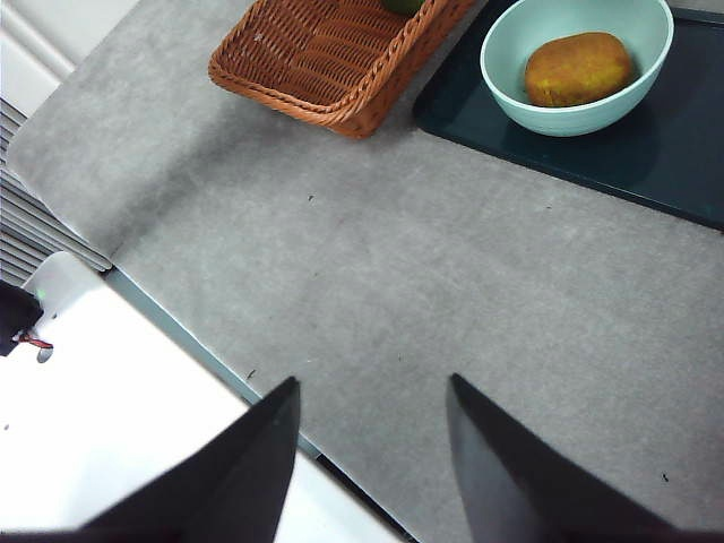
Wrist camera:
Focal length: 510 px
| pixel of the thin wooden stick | No thin wooden stick in view. |
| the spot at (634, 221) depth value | 331 millimetres. |
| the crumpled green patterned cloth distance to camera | Can't see any crumpled green patterned cloth. |
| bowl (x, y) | (505, 51) |
